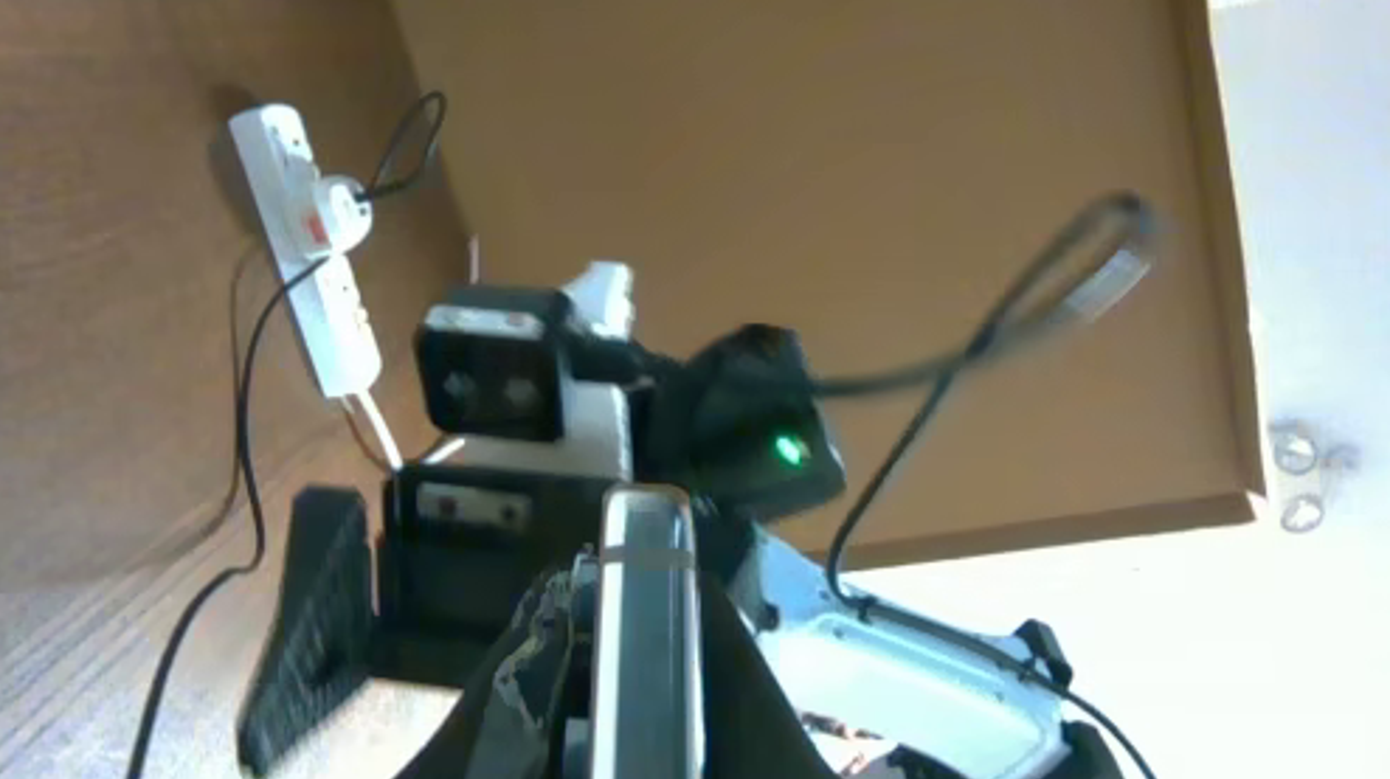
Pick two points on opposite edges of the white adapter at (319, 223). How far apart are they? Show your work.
Physical size ≈ 20.6 cm
Endpoints: (279, 105), (373, 382)
Apparent size = √((373 − 279)² + (382 − 105)²) = 293 px
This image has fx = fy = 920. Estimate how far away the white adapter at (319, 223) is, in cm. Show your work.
Distance = focal length × physical size ÷ apparent size = 920 × 20.6 ÷ 293 = 64.7 cm
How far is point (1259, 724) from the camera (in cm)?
281.0
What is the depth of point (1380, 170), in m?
2.379
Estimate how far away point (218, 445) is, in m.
0.517
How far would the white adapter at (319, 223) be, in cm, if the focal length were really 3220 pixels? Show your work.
Distance = focal length × physical size ÷ apparent size = 3220 × 20.6 ÷ 293 = 226.4 cm
